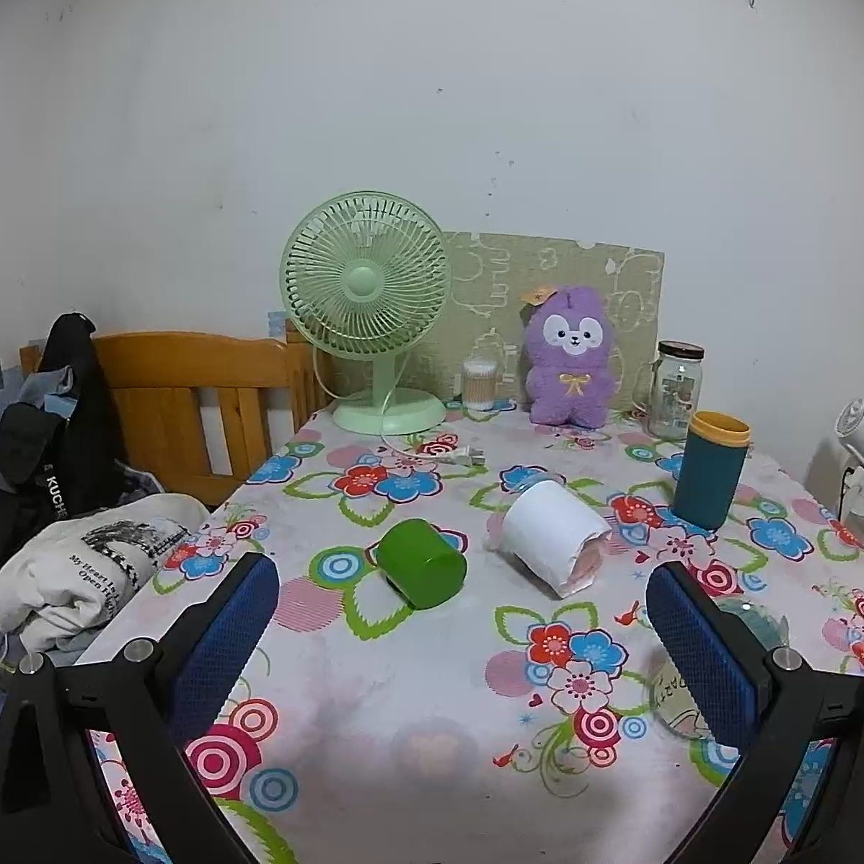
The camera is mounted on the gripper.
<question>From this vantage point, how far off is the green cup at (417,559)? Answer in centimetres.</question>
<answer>29 centimetres, roughly.</answer>
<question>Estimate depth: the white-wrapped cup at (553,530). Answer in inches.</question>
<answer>That's 12 inches.</answer>
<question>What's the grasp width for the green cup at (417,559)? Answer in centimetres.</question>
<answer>Around 7 centimetres across.</answer>
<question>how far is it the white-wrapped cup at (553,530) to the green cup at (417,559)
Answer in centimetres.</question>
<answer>About 10 centimetres.</answer>
